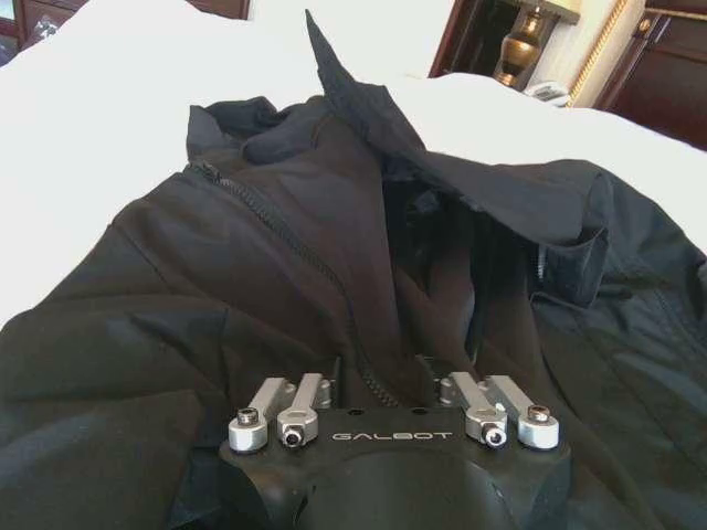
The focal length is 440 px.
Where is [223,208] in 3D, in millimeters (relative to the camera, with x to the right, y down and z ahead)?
(-76, -36, 250)

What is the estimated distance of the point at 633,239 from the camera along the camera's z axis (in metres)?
0.42

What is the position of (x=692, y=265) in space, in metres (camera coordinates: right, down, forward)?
(0.306, -0.006, 0.393)

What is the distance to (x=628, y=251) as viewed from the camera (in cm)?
41.6

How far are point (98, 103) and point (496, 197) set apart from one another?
1.312ft

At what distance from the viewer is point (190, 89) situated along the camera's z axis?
0.55 meters

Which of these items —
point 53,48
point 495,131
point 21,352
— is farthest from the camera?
point 495,131

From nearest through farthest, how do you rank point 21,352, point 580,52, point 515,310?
1. point 21,352
2. point 515,310
3. point 580,52

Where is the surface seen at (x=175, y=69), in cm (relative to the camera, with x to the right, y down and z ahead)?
(-26.0, -29.2, 62.2)

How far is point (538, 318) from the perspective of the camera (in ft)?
1.16

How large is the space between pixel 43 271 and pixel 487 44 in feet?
12.81

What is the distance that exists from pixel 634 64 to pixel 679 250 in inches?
80.08

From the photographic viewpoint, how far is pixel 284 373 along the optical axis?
0.21 meters

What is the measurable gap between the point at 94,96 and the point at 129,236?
1.043 ft

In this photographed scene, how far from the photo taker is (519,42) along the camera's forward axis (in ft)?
7.56

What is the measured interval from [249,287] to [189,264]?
3.4cm

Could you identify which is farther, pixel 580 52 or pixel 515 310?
pixel 580 52

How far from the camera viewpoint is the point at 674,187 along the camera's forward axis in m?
0.84

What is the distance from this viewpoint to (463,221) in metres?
0.39

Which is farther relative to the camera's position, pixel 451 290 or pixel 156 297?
pixel 451 290

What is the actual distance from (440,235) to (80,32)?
65.2cm

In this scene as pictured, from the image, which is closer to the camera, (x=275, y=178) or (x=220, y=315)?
(x=220, y=315)

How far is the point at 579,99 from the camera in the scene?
225.9cm
